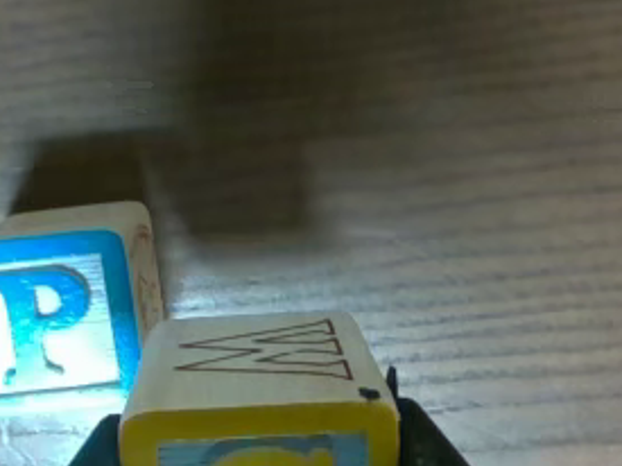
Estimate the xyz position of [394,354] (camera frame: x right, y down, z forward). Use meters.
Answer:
(0.017, 0.025, 0.153)

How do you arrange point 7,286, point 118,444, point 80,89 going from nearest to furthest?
point 118,444
point 7,286
point 80,89

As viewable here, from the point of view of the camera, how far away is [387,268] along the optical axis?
150mm

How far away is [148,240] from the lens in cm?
13.7

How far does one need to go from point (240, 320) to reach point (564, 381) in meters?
0.081

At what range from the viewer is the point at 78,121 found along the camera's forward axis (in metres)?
0.139

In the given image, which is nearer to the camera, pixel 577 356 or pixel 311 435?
pixel 311 435

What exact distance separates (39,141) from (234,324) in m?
0.062

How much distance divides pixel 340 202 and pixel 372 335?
28 mm

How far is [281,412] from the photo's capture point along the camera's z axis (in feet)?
0.255

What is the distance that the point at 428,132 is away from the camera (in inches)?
5.71

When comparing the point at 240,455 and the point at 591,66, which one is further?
the point at 591,66

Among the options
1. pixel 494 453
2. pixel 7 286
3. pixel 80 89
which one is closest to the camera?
pixel 7 286

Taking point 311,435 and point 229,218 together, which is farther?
point 229,218

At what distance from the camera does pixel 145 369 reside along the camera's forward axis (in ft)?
0.293

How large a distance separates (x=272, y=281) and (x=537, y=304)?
54 millimetres

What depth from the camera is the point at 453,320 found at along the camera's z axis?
153mm

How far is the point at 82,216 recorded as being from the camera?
130mm

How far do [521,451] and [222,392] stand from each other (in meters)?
0.098

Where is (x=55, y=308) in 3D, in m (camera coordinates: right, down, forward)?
(-0.041, 0.012, 0.115)

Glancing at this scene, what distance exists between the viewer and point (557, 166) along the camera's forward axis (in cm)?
14.8

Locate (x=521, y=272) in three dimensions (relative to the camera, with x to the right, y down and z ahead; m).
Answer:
(0.042, 0.008, 0.152)

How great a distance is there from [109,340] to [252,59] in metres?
0.059
